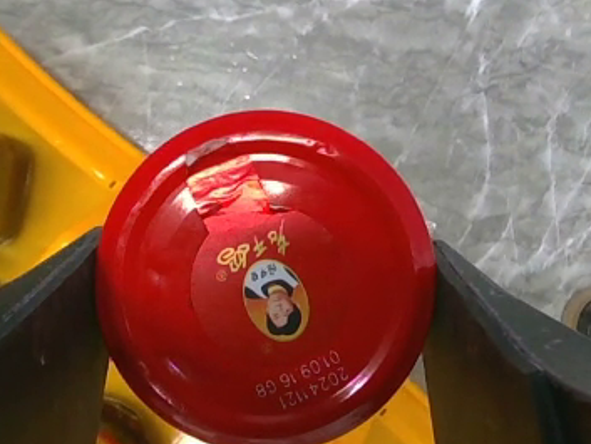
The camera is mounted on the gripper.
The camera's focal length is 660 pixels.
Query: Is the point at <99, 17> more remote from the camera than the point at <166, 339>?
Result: yes
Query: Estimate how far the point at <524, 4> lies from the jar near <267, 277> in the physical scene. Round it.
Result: Around 11 inches, point to point.
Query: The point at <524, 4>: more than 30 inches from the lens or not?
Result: no
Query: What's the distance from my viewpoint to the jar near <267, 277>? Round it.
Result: The depth is 5 inches.
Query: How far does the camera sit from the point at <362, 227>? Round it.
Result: Somewhere near 5 inches.
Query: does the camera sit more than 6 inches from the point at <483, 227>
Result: yes
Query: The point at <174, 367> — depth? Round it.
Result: The camera is 5 inches from the point at <174, 367>.
